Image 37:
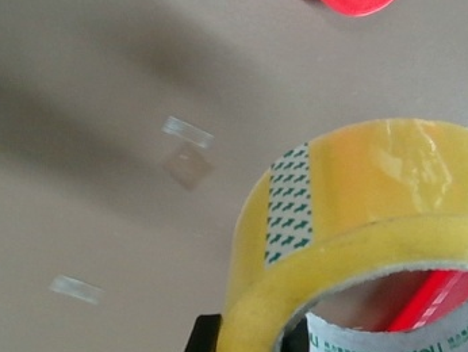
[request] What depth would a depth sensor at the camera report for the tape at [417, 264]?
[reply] 11.9cm.
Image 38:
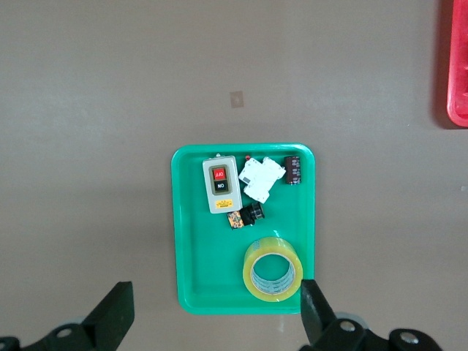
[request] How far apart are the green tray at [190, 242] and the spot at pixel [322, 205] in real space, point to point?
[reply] 26.9cm.
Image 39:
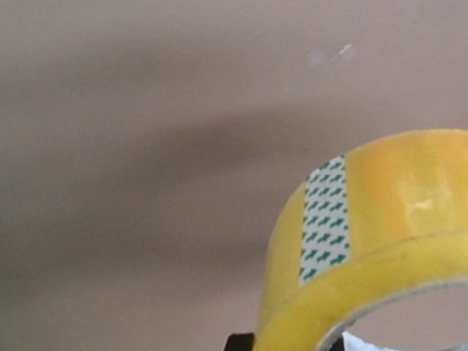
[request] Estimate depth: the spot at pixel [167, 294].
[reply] 41.5cm.
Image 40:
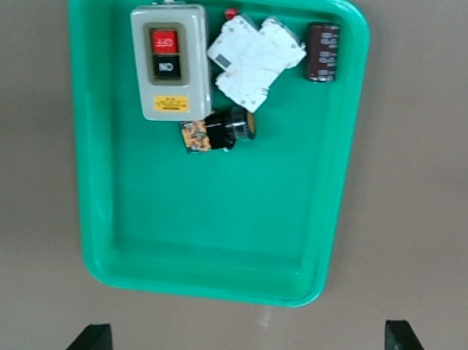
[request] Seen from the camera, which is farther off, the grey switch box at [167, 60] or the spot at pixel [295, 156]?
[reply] The spot at pixel [295, 156].
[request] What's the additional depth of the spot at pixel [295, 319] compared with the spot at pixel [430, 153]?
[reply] 11.1cm.
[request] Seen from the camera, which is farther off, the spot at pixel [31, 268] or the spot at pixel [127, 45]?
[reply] The spot at pixel [31, 268].
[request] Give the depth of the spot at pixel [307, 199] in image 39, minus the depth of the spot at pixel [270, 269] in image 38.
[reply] -42.4cm.
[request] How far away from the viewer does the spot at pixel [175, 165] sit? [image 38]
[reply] 52.0cm.
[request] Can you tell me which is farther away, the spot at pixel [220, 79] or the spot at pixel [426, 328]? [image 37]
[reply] The spot at pixel [220, 79].
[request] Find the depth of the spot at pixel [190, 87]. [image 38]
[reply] 53.1cm.
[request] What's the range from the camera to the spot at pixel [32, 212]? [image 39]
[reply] 39.0cm.
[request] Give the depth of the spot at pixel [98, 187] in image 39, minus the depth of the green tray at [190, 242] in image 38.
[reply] -18.3cm.
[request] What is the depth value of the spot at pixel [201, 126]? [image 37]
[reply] 34.2cm.
